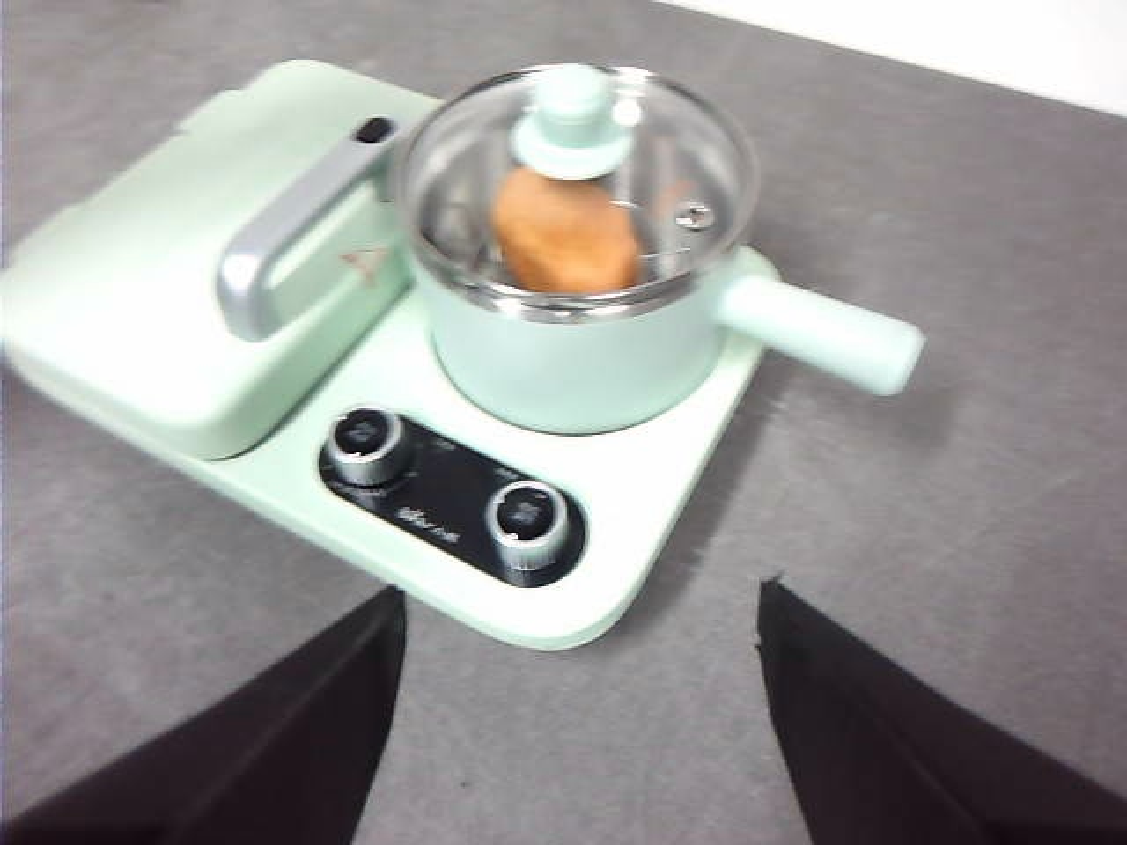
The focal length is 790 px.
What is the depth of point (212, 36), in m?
0.70
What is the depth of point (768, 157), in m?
0.59
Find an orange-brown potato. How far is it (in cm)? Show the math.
Pixel: (569, 242)
Edges: (493, 226), (635, 239)
Size in pixels = √((635 - 493)² + (239 - 226)²) = 143 px
Physical size ≈ 6.4 cm
Depth = focal length × physical size / size in pixels = 790 × 6.4 / 143 = 35.4 cm
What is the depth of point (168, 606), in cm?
39.0
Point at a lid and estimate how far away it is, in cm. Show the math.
Pixel: (573, 115)
Edges: (400, 209), (756, 171)
Size in pixels = √((756 - 400)² + (209 - 171)²) = 358 px
Physical size ≈ 15.6 cm
Depth = focal length × physical size / size in pixels = 790 × 15.6 / 358 = 34.4 cm
